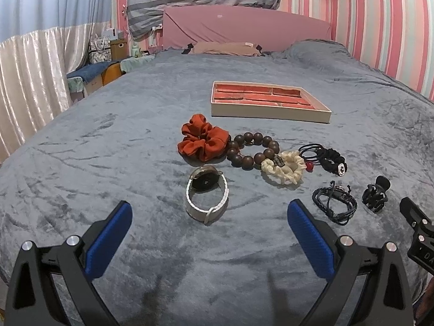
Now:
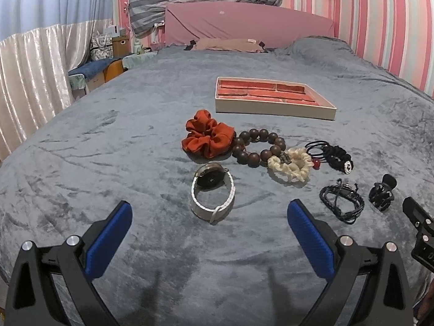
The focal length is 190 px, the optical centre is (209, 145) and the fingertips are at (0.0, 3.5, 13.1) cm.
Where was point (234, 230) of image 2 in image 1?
[227, 230]
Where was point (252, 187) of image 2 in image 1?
[245, 189]
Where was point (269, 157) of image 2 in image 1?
[262, 160]
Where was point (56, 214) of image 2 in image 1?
[56, 215]
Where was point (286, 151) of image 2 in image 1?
[279, 154]
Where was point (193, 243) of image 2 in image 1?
[188, 243]
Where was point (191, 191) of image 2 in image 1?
[186, 192]
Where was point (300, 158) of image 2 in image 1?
[293, 160]
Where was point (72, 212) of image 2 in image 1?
[71, 213]
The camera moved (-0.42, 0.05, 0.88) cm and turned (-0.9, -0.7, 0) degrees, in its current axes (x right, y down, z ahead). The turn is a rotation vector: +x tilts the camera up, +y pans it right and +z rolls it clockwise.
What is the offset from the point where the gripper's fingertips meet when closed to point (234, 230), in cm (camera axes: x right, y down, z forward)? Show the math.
Match in image 1: (227, 230)
Lens distortion: small
Corrected for the turn = (227, 230) rotated by (0.9, 0.7, 0) degrees = (229, 227)
Disparity in x = 229 - 234 = -5 px, too small to triangulate
Depth by eye ~ 20.2 cm
Right of the camera ~ 2.9 cm
Down from the camera ~ 9.8 cm
Offset = (right, down, depth) - fingertips = (2.9, 9.8, 20.2) - (0.0, 3.5, 13.1) = (2.9, 6.3, 7.1) cm
Would closing now pinch that exact spot? no
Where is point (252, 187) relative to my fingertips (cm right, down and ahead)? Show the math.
Match in image 1: (245, 189)
Lens distortion: small
Corrected for the turn = (245, 189) rotated by (0.9, 0.7, 0) degrees = (247, 186)
Disparity in x = 247 - 252 = -5 px, too small to triangulate
Depth by eye ~ 25.8 cm
Right of the camera ~ 6.1 cm
Down from the camera ~ 5.9 cm
Offset = (right, down, depth) - fingertips = (6.1, 5.9, 25.8) - (0.0, 3.5, 13.1) = (6.1, 2.4, 12.7) cm
Would closing now pinch that exact spot? no
